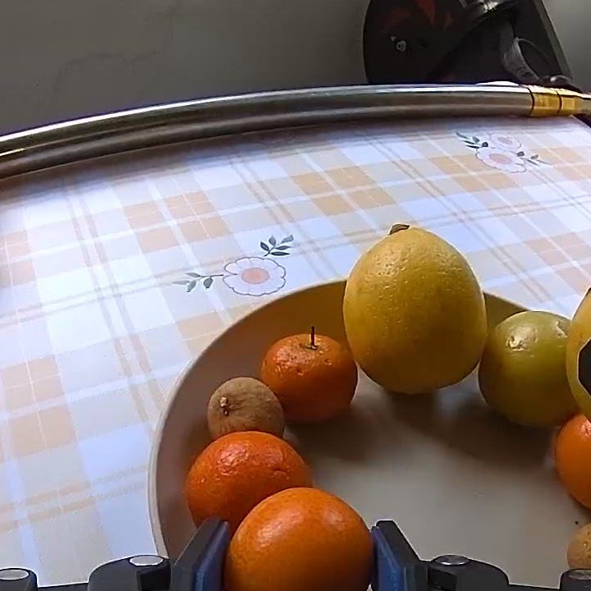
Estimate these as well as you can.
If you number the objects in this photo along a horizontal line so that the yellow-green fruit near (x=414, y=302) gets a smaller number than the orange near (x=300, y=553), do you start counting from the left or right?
Right.
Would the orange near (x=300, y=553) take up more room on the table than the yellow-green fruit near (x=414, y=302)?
No.
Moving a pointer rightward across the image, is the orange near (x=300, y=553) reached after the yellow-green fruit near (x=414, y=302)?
No.
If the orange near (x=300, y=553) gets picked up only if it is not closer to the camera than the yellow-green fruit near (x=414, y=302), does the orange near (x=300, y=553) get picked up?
No.
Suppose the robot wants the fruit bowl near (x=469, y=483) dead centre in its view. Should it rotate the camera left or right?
Right.
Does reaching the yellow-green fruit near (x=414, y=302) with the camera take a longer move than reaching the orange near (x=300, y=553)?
Yes.
